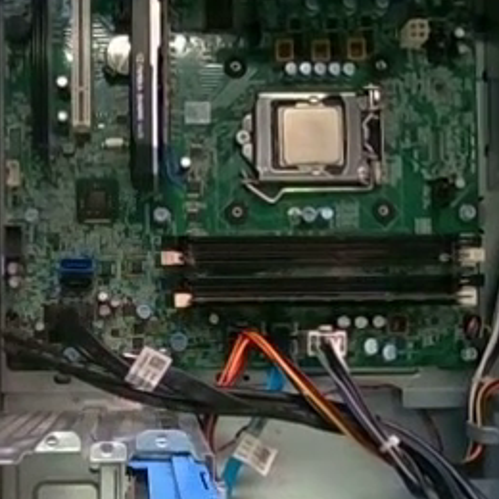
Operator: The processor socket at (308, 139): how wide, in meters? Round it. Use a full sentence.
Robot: To fit around the processor socket at (308, 139), the fingers should spread 0.06 m.
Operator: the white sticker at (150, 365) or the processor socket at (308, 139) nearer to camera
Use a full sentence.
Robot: Looking at the white sticker at (150, 365) and the processor socket at (308, 139), the camera sits closer to the white sticker.
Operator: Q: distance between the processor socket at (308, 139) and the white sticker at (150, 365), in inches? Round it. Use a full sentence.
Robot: The distance from the processor socket at (308, 139) to the white sticker at (150, 365) is 6 in.
